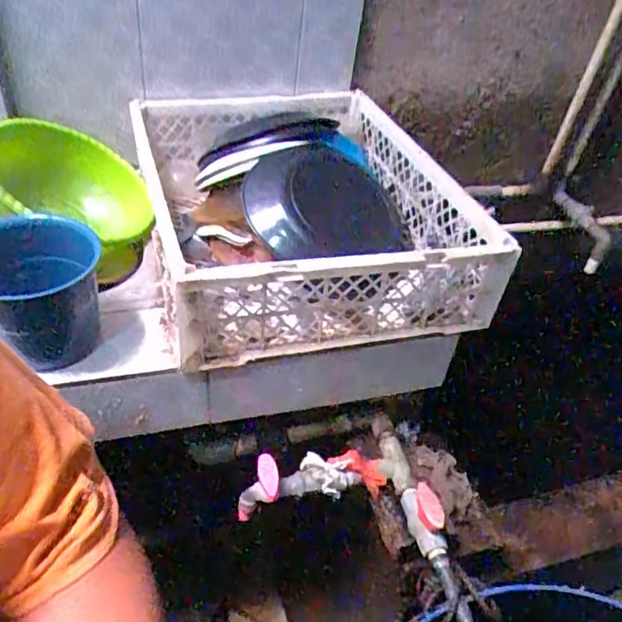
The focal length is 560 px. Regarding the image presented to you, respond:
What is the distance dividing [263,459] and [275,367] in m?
0.124

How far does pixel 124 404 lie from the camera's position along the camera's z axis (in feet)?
2.120

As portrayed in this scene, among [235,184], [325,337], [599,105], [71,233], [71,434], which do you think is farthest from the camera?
[599,105]

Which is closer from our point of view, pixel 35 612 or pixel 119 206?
pixel 35 612

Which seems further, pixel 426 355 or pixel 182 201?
pixel 182 201

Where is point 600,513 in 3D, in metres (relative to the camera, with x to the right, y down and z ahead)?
(0.458, 0.321, 0.888)

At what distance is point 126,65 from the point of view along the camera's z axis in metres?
0.824

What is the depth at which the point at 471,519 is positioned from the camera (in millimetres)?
768

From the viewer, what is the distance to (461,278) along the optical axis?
675mm

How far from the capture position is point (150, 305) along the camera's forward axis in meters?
0.698

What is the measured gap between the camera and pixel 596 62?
1048mm

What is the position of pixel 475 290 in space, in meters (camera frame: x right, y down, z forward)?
(0.207, -0.026, 0.707)

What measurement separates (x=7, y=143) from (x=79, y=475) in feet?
2.305

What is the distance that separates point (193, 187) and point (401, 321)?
0.390m

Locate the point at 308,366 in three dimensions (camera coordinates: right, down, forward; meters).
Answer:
(-0.003, 0.066, 0.672)

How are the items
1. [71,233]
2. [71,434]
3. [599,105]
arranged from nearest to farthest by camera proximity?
[71,434] < [71,233] < [599,105]

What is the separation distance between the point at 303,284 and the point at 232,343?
0.356 ft

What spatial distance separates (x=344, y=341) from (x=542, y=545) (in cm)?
47.1

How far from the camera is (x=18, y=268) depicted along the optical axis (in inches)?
25.02

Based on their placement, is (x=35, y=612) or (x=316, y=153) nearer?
(x=35, y=612)

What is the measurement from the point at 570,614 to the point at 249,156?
68.7cm

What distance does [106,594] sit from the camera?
281 mm

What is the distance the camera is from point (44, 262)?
2.051ft
